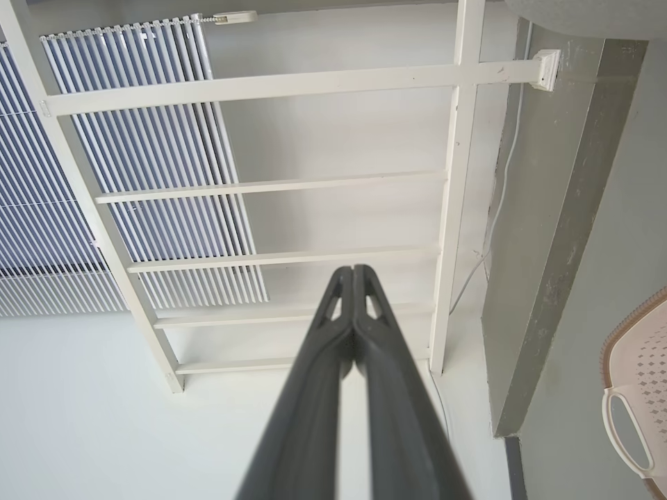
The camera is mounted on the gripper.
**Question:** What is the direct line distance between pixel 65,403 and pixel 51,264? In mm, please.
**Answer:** 484 millimeters

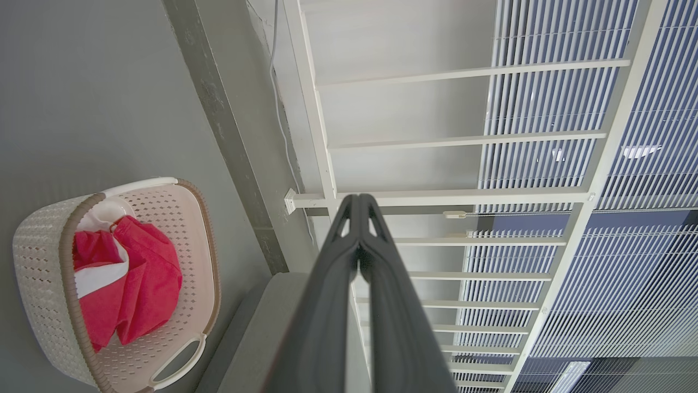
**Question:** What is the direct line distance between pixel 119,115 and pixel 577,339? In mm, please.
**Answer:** 2069 millimeters

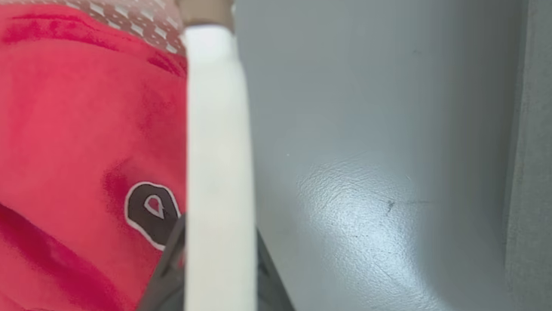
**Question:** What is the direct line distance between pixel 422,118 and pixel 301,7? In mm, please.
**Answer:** 168 millimeters

